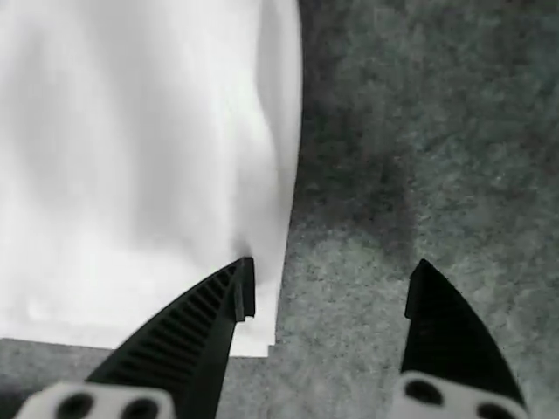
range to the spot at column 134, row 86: 10.9 centimetres
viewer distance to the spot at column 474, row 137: 10.9 centimetres
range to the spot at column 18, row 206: 12.5 centimetres
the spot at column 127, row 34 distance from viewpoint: 10.4 centimetres
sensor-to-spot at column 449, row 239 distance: 12.1 centimetres
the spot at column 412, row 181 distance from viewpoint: 11.5 centimetres
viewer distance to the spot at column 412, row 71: 10.3 centimetres
